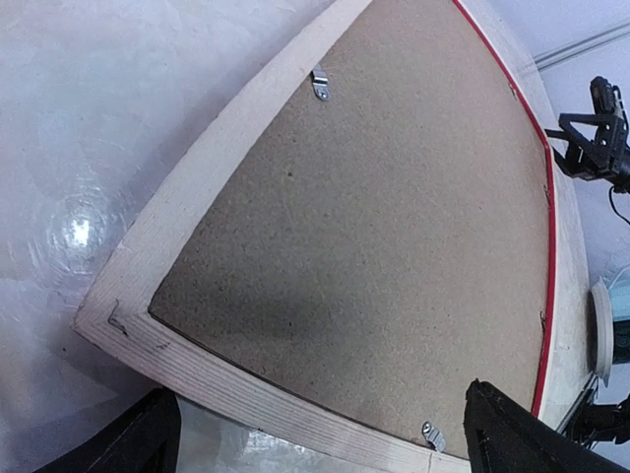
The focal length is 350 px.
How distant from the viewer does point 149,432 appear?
0.075 m

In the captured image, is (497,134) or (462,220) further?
(497,134)

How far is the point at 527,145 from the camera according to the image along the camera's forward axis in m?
0.352

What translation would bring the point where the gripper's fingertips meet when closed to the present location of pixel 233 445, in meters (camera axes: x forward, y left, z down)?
(0.011, 0.030, 0.023)

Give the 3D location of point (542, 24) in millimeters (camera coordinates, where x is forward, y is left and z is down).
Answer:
(549, -499, -468)

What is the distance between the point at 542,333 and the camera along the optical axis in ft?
0.945

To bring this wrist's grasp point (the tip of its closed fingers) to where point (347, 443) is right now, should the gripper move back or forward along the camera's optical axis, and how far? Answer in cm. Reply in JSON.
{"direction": "forward", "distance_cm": 3.0}

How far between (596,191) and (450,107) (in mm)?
609

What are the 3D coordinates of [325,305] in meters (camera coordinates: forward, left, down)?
(0.134, -0.004, 0.027)

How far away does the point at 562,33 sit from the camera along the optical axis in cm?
56.6

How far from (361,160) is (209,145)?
0.076 m

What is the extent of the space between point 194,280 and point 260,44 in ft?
0.372

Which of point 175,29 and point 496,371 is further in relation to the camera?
point 496,371

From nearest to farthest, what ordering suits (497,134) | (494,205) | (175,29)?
(175,29)
(494,205)
(497,134)

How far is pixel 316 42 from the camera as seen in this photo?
0.155m

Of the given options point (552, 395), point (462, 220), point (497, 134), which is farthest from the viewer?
point (552, 395)

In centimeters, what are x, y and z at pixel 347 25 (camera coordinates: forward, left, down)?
(17.6, -1.9, -12.3)

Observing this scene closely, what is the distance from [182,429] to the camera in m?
0.097

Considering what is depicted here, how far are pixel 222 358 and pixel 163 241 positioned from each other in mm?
41

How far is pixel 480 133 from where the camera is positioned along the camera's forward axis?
0.261m

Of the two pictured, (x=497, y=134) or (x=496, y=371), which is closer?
(x=496, y=371)

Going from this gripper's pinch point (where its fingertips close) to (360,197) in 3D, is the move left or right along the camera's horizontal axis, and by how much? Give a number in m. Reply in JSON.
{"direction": "right", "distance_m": 0.019}

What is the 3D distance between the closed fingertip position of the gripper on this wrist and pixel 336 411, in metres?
0.036

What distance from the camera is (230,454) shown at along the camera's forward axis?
0.104 m

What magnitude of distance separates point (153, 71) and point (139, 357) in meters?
0.102

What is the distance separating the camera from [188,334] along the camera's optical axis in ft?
0.324

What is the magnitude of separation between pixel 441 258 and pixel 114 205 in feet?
0.538
